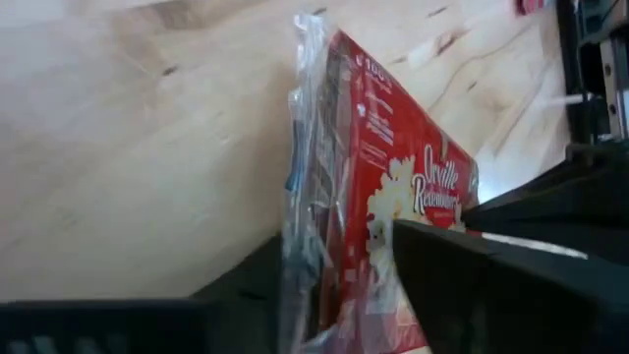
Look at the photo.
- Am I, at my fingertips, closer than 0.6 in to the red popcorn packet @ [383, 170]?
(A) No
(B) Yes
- A
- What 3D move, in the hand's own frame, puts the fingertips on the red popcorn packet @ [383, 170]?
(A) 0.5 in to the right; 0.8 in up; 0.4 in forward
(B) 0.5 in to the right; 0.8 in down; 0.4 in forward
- A
